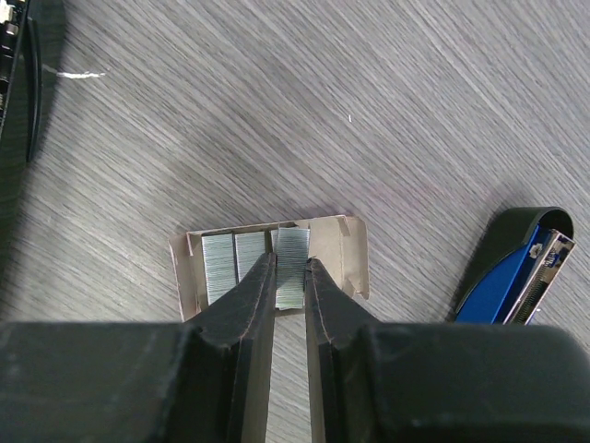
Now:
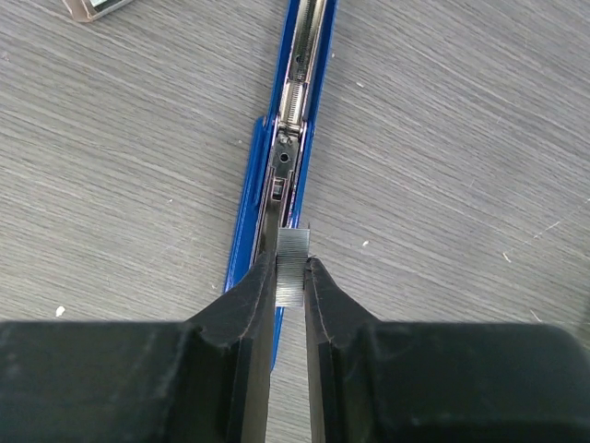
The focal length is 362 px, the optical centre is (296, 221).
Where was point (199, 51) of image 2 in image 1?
hidden
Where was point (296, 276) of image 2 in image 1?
moved
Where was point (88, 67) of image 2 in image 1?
hidden
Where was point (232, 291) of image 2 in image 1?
on the gripper
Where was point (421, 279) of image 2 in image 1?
out of view
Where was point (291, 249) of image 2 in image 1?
moved
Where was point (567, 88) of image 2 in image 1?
out of view
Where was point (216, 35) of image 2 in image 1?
hidden
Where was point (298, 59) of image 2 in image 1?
hidden
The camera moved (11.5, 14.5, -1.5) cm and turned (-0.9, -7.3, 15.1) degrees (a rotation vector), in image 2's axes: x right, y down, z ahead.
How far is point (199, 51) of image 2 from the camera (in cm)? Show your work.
Match in image 1: hidden, so can't triangulate
Estimated depth ~ 18.8 cm
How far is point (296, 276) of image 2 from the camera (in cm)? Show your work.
Match in image 1: it moved, so can't triangulate
Estimated depth ~ 14.5 cm
